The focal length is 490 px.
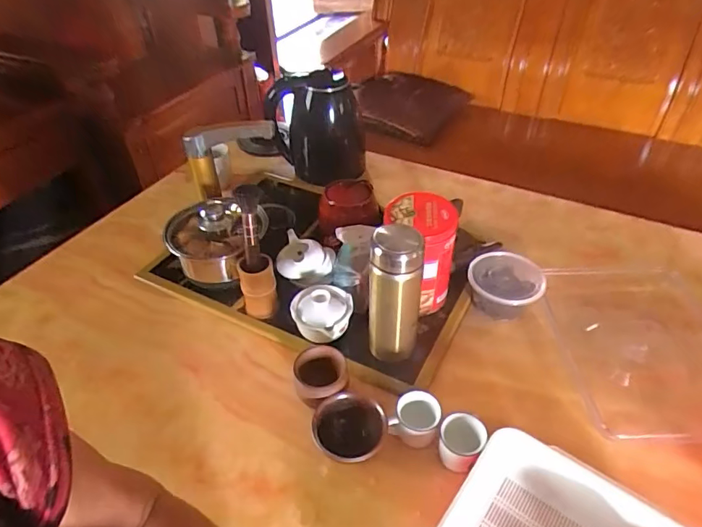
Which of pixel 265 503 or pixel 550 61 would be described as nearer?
pixel 265 503

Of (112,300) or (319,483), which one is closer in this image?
(319,483)

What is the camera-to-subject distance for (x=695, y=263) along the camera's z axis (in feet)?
2.697

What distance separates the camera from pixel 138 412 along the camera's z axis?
0.612m

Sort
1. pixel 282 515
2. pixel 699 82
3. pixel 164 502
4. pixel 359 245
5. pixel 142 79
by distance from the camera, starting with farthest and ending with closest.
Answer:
1. pixel 699 82
2. pixel 142 79
3. pixel 359 245
4. pixel 282 515
5. pixel 164 502

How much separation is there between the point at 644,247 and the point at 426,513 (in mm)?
612

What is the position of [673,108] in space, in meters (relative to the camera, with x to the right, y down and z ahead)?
(0.990, -0.475, 1.494)

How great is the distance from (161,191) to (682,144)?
4.979 ft

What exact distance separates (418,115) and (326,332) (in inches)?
34.76

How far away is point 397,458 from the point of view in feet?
1.967

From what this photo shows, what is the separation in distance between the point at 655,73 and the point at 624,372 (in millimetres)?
1206

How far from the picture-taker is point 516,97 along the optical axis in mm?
1535

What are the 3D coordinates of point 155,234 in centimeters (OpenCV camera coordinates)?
(-35.0, -5.3, 87.3)

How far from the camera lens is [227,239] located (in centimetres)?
71.7

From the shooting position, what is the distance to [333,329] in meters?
0.668

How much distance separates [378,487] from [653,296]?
0.544 meters

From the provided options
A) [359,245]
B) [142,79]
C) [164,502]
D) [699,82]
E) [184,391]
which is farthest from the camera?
[699,82]

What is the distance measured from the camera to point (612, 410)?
0.637 m

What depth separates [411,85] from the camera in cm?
139.3

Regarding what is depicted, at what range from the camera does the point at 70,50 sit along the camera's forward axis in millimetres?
1221

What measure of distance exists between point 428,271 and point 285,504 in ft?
1.137

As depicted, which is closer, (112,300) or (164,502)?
(164,502)

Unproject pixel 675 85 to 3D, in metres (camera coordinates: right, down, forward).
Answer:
(0.985, -0.539, 1.476)
